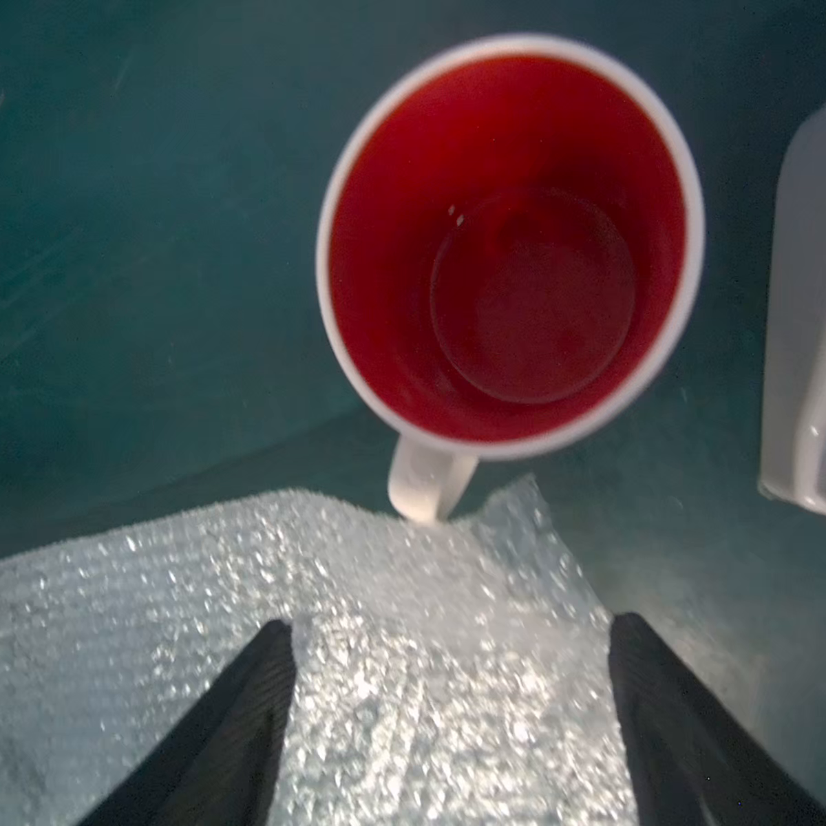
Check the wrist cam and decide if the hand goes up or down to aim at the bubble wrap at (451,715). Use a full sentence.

Per the wrist feed, pointing the jaws at the bubble wrap at (451,715) needs a move down.

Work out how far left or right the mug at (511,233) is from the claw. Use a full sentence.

Measured left/right from the fingertips, the mug at (511,233) sits 2.7 cm to the right.

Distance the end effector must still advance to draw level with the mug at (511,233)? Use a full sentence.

The gripper's remaining advance to be level with the mug at (511,233) is 11.9 cm.

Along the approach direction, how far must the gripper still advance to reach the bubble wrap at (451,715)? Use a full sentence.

Moving straight along its axis, the tool tip reaches the level of the bubble wrap at (451,715) after 5.7 cm.

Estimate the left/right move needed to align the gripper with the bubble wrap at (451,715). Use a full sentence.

The horizontal offset in the image from the tool tip to the bubble wrap at (451,715) is 0.5 cm to the right.

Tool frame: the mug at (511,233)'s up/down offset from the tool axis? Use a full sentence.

Seen from the wrist camera, the mug at (511,233) sits off the gripper axis vertically, at 6.4 cm up.

